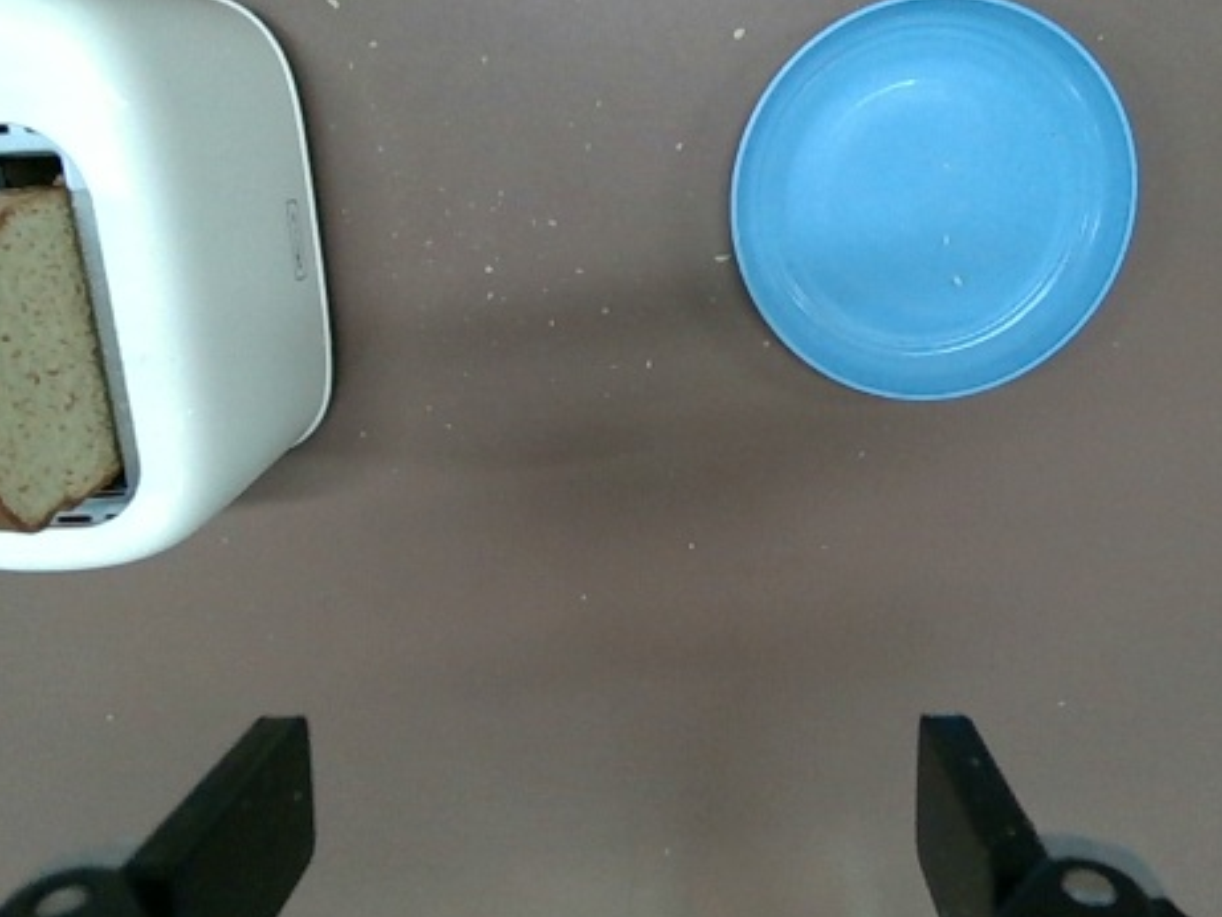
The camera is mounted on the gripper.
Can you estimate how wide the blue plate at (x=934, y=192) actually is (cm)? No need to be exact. 20 centimeters.
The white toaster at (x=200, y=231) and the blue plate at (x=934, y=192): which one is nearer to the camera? The white toaster.
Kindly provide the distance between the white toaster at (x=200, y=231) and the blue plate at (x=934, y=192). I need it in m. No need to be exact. 0.34 meters.
